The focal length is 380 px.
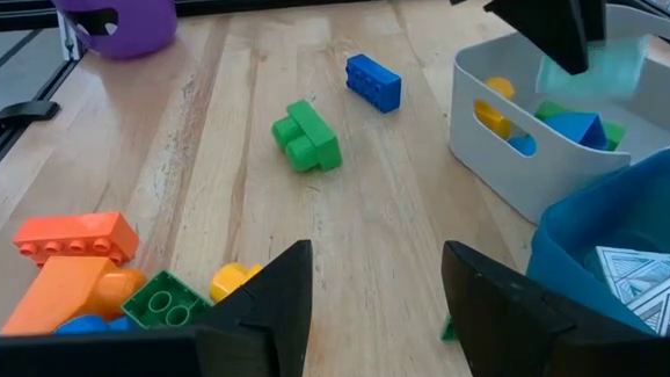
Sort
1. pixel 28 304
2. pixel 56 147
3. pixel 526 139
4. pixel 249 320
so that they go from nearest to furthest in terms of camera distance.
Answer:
1. pixel 249 320
2. pixel 28 304
3. pixel 526 139
4. pixel 56 147

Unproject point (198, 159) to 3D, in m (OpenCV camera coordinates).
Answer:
(-0.121, -0.026, 0.339)

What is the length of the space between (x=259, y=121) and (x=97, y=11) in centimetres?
23.0

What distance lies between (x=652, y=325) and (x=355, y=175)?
209 mm

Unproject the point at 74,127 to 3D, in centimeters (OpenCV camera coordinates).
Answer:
(-26.1, -6.2, 38.3)

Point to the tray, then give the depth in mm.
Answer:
(481, 132), 265 mm

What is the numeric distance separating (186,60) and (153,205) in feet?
0.783

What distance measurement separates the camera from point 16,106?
0.400m

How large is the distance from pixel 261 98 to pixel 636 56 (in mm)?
319

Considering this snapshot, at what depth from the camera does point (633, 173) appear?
21.4 cm

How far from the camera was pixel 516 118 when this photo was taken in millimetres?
229

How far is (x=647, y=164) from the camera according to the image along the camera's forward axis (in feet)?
0.703

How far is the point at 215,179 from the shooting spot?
32.0 cm

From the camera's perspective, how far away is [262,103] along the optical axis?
39.2 centimetres

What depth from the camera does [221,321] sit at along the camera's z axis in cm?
6.2

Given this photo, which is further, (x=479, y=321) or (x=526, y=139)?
(x=526, y=139)

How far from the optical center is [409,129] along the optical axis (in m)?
0.351

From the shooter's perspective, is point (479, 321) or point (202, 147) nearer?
point (479, 321)
